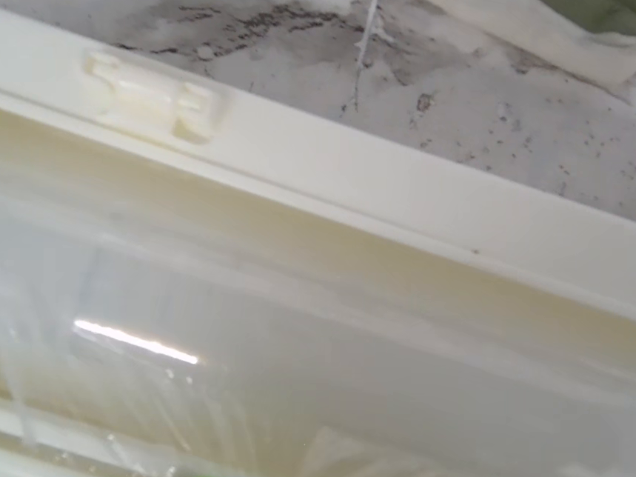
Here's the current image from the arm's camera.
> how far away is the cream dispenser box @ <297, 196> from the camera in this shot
That's 10.7cm.
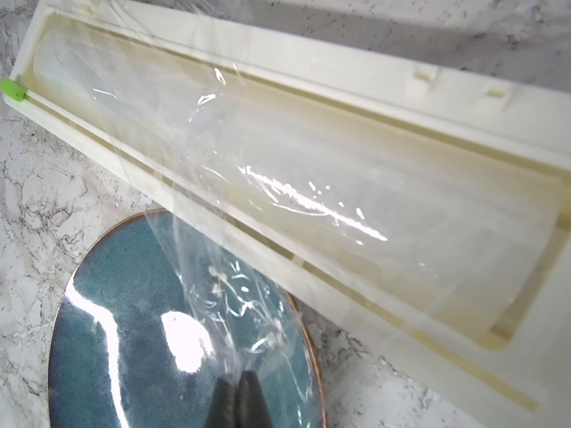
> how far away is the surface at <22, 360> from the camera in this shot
That's 26.5cm.
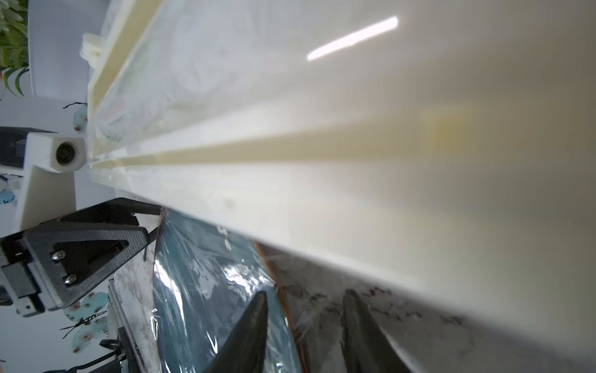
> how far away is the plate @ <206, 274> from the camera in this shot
That's 16.5cm.
